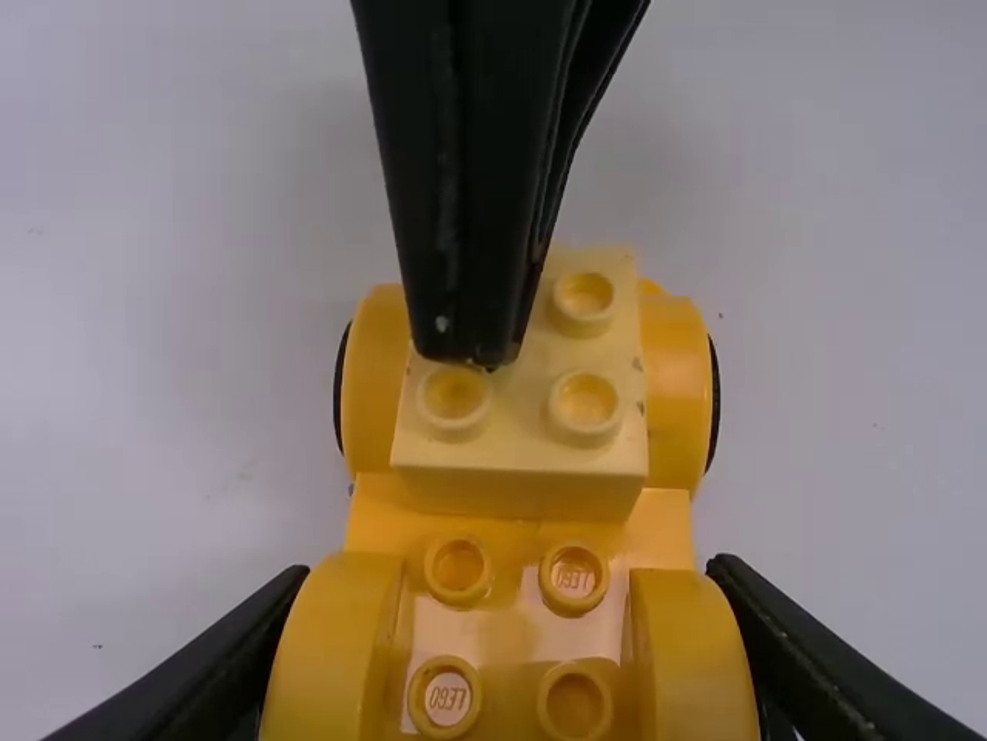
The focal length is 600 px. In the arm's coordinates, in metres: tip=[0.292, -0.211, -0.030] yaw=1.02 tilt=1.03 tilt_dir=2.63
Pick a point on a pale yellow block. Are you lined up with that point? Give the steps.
Pale yellow block: pixel (522, 439)
Spot straight below the gripper: (509, 595)
Offset right in the picture ≈ 0.003 m
Offset up in the picture ≈ 0.012 m
Picture right, in the arm's axes = (cos(yaw), sin(yaw)) = (cos(1.02), sin(1.02)) = (0.523, 0.852)
Picture up, in the arm's axes = (-sin(yaw), cos(yaw)) = (-0.852, 0.523)
Move = offset right × picture right + offset up × picture up = 0.003 × (0.523, 0.852) + 0.012 × (-0.852, 0.523) = (-0.009, 0.009) m
New position = tip + move = (0.292, -0.211) + (-0.009, 0.009) = (0.283, -0.202) m
Length of the move = √((-0.009)² + 0.009²) = 0.013 m
Lined up (within 0.02 m)? 0.013 < 0.02, so yes
